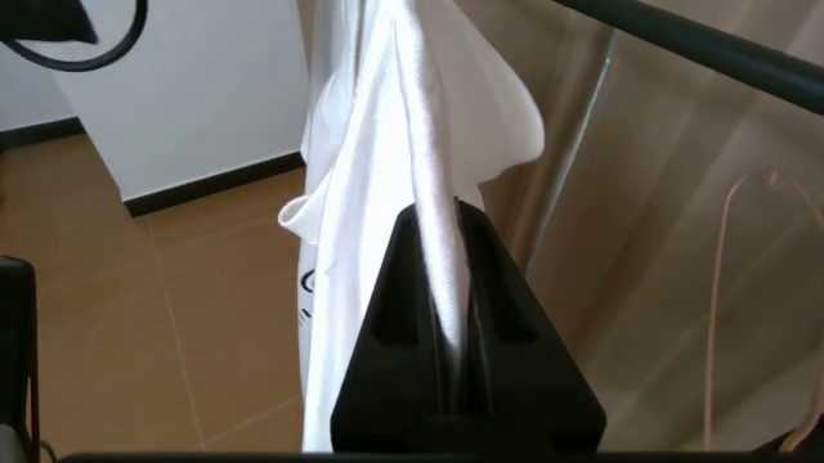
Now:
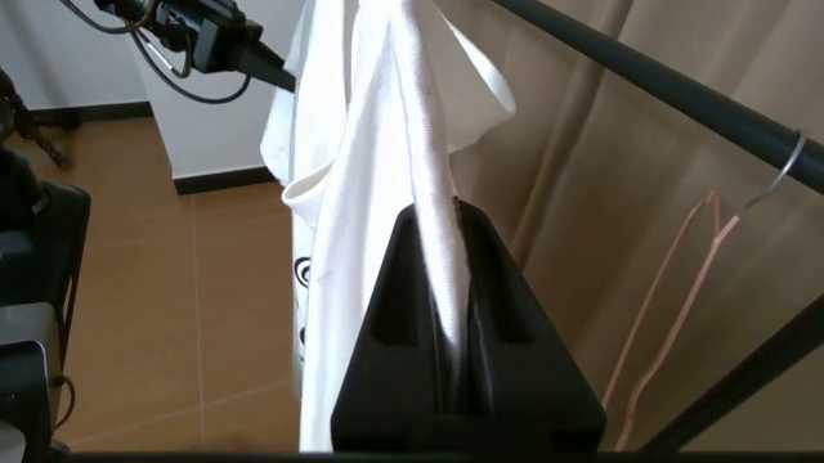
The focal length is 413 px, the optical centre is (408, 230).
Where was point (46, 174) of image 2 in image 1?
out of view
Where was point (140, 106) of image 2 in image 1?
[68, 123]
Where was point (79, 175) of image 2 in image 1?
[11, 212]
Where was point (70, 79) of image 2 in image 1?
out of view
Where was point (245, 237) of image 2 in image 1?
[214, 252]
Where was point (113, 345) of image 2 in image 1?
[91, 396]
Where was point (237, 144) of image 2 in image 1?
[188, 153]
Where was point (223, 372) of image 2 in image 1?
[219, 403]
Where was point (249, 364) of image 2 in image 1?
[245, 390]
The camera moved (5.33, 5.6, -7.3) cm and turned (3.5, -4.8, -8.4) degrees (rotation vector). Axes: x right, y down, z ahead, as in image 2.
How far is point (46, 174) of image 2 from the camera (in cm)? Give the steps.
Same point in image 1: out of view, so can't triangulate
Estimated depth: about 175.2 cm
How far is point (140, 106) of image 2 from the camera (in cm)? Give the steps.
Same point in image 1: (68, 123)
Lens distortion: small
With the camera's turn undone = (68, 123) rotated by (-3.5, 4.8, 8.4) degrees = (143, 113)
Shift in y = 113 - 106 = 7 px, too small to triangulate
Estimated depth: about 206.1 cm
